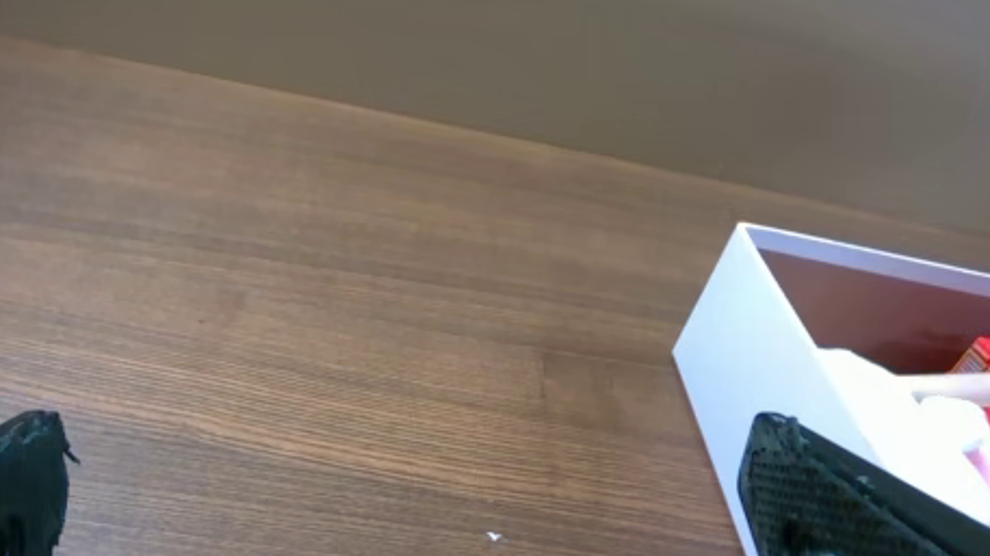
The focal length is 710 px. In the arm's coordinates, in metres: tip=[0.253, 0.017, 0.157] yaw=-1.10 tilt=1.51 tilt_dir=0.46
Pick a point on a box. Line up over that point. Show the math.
Box: pixel (880, 319)
Going straight down, the gripper lands: below the image
Error right in the image ≈ 0.283 m
Error up in the image ≈ 0.232 m
Image right, in the arm's axes = (cos(yaw), sin(yaw)) = (cos(-1.10), sin(-1.10)) = (0.454, -0.891)
Image up, in the arm's axes = (-sin(yaw), cos(yaw)) = (0.891, 0.454)
Move = error right × image right + error up × image up = 0.283 × (0.454, -0.891) + 0.232 × (0.891, 0.454) = (0.335, -0.147) m
New position = tip + move = (0.253, 0.017) + (0.335, -0.147) = (0.588, -0.130) m
Length of the move = √(0.335² + (-0.147)²) = 0.366 m
Already lined up (within 0.02 m)? 0.366 ≥ 0.02, so no
